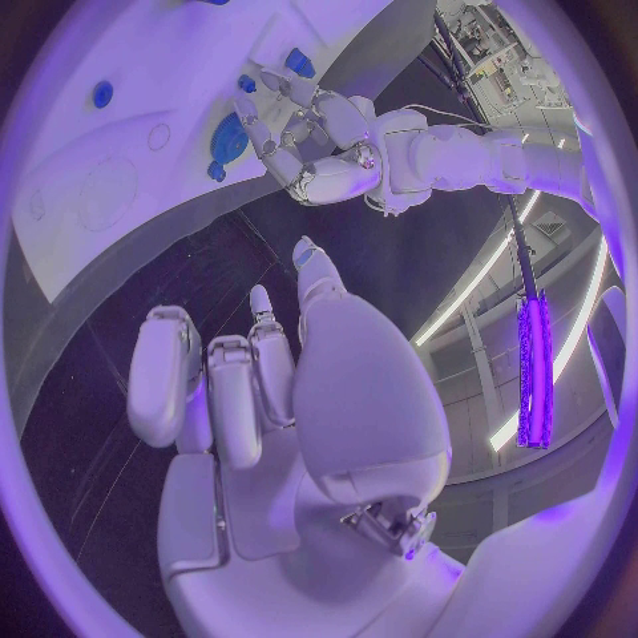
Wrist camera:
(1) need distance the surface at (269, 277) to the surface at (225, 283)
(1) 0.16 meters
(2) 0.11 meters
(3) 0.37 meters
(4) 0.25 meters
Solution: (4)
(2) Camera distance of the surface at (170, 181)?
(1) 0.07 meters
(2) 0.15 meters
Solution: (2)
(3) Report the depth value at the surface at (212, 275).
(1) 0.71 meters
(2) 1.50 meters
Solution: (1)
